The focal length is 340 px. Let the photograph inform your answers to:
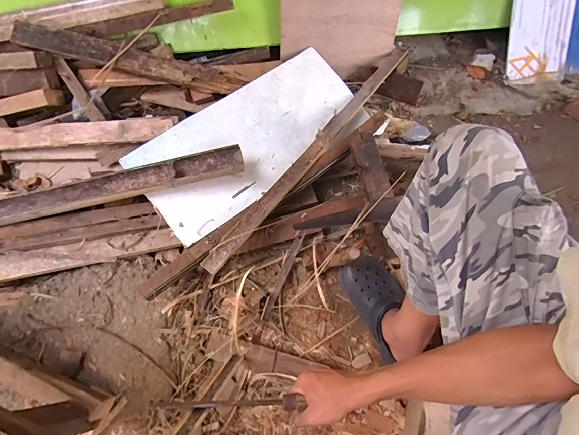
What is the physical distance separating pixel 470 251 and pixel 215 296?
568mm

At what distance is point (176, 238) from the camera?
84.5cm

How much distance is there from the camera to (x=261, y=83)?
2.998 ft

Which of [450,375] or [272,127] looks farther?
[272,127]

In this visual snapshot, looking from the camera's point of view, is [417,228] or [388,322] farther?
[388,322]

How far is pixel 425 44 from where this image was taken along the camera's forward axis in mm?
1041

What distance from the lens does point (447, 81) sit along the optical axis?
1033mm

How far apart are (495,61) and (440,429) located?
3.420 feet

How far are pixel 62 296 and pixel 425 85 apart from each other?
116.4cm

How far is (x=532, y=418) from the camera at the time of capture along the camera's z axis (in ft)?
1.226

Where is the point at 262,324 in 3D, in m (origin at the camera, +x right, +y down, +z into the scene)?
(-0.062, 0.245, 0.772)

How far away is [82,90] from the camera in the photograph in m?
0.907

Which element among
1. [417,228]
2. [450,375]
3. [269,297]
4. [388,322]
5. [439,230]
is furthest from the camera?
[269,297]

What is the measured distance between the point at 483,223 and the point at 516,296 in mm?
98

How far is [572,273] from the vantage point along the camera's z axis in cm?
32.3

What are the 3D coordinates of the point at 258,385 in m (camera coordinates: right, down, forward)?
(-0.069, 0.377, 0.760)

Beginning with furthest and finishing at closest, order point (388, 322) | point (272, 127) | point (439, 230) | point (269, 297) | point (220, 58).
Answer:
point (220, 58), point (272, 127), point (269, 297), point (388, 322), point (439, 230)

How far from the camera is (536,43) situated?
0.996 metres

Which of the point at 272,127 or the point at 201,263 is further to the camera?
the point at 272,127

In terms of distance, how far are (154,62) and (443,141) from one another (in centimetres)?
76.6

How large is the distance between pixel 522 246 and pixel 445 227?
0.090 meters

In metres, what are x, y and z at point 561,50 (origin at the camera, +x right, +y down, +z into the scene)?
(0.819, -0.501, 1.017)

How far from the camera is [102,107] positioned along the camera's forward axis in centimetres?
91.5
